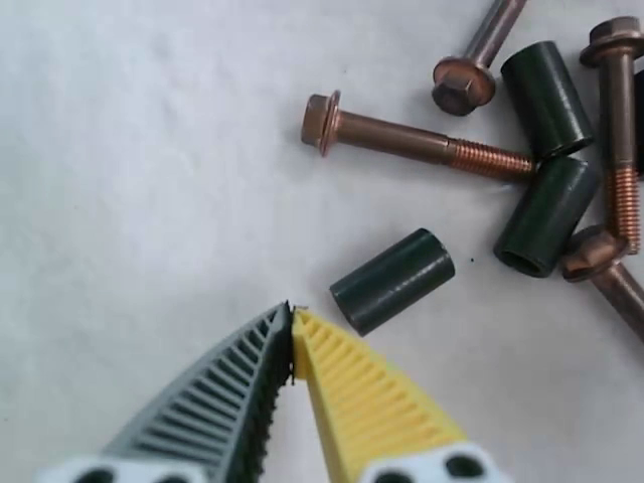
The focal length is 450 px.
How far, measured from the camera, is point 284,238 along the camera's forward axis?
5.92 inches

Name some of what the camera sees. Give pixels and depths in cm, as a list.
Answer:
- loose sleeve (391, 280): 13.5 cm

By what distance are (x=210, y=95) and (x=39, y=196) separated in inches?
2.65

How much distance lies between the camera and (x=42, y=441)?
0.14 meters

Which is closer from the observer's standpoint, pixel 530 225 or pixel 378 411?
pixel 378 411

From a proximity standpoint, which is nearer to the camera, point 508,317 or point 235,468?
point 235,468

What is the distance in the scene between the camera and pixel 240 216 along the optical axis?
0.15m

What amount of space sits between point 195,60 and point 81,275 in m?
0.08

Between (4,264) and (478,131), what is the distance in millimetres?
164

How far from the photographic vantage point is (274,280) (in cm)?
14.8

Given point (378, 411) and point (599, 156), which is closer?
point (378, 411)

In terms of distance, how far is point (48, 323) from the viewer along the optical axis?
0.15 m

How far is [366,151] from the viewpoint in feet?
0.50

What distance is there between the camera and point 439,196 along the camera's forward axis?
0.493 ft

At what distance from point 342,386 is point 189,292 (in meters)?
0.07

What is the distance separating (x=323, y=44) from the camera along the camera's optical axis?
160mm

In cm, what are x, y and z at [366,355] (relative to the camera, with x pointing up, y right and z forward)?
(-2.6, 1.0, 10.7)

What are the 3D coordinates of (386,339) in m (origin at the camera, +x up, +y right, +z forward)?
(-0.030, 0.020, 0.143)
